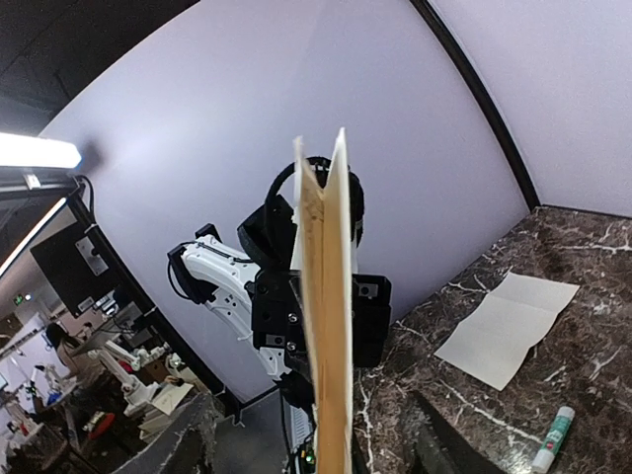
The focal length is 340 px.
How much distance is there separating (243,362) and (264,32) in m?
0.820

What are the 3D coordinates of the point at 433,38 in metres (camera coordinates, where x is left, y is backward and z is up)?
(-0.334, -0.748, 0.528)

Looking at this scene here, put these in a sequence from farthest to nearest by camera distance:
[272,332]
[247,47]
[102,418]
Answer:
[102,418] > [247,47] > [272,332]

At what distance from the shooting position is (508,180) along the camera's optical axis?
82.9cm

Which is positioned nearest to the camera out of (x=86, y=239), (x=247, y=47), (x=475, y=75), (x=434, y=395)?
(x=434, y=395)

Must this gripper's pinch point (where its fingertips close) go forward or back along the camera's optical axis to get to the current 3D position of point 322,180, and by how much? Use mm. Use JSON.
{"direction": "forward", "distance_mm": 116}

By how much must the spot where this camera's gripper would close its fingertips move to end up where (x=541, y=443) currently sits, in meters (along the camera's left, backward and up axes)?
(-0.299, -0.210, -0.211)

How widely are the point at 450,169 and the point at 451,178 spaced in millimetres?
23

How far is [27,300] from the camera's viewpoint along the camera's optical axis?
3.906 m

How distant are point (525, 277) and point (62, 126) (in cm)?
113.4

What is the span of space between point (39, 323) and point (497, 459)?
4.549 metres

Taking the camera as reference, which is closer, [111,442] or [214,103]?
[214,103]

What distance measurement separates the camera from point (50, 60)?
6.905 feet

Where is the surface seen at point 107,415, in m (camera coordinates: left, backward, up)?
(1.740, -2.317, -1.546)

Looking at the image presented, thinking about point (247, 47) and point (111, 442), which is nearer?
point (247, 47)

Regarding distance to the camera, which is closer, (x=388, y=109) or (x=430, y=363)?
(x=430, y=363)

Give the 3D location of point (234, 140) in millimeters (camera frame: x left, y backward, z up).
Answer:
(163, -732, 218)

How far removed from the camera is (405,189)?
79.3cm

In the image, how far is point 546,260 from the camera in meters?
0.598

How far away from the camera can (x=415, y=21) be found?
736 millimetres

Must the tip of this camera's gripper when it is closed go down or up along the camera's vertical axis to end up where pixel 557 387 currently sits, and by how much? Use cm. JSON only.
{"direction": "down", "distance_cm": 16.0}

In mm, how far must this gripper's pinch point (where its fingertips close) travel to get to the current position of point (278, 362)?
501

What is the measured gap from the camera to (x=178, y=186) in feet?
2.405

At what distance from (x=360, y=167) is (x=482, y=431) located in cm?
60.0

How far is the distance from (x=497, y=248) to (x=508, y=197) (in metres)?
0.178

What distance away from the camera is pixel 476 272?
744 millimetres

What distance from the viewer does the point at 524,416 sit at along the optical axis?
35.9cm
